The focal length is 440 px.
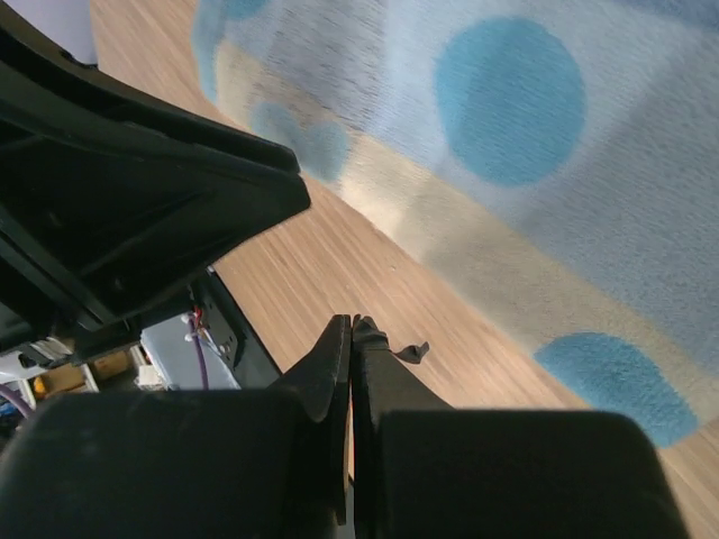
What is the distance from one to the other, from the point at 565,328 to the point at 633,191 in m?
0.051

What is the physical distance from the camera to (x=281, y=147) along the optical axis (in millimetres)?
160

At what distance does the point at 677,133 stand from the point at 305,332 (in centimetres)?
24.8

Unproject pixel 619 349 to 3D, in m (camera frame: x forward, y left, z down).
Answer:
(0.136, -0.081, 0.025)

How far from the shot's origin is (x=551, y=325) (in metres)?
0.152

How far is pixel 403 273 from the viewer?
8.13 inches

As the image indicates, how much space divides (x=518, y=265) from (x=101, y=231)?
0.455ft

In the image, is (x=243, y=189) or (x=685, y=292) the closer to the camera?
(x=685, y=292)

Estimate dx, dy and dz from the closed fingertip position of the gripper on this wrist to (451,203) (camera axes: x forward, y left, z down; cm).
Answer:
(1.7, -3.7, -4.3)

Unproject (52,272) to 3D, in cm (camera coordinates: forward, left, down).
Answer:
(12.9, 9.2, 0.1)

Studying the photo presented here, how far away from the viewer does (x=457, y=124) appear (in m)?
0.151

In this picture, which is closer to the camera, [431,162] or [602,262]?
[602,262]

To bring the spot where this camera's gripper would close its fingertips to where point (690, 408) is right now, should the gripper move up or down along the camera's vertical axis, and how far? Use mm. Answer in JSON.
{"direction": "down", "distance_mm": 22}

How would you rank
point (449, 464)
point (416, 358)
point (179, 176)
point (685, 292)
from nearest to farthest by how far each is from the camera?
point (449, 464), point (685, 292), point (179, 176), point (416, 358)

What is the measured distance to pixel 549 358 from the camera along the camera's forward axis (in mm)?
157

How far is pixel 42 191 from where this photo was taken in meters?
0.124

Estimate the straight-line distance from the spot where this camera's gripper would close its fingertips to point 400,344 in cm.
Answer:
8.4

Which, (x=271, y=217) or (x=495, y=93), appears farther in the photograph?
(x=271, y=217)

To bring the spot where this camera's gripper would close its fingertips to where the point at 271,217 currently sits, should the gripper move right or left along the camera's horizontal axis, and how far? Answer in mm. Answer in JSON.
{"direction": "left", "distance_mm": 29}

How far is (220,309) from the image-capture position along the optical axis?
1.344 feet

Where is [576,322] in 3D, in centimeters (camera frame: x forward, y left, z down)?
(14.4, -7.1, 1.8)

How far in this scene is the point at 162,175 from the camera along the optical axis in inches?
5.35

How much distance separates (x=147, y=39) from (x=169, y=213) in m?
0.281

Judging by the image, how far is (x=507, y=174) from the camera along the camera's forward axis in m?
0.144

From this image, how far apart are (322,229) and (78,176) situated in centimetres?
13.5

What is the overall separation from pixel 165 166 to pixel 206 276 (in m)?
0.303

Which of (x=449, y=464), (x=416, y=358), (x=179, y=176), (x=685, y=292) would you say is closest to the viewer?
(x=449, y=464)
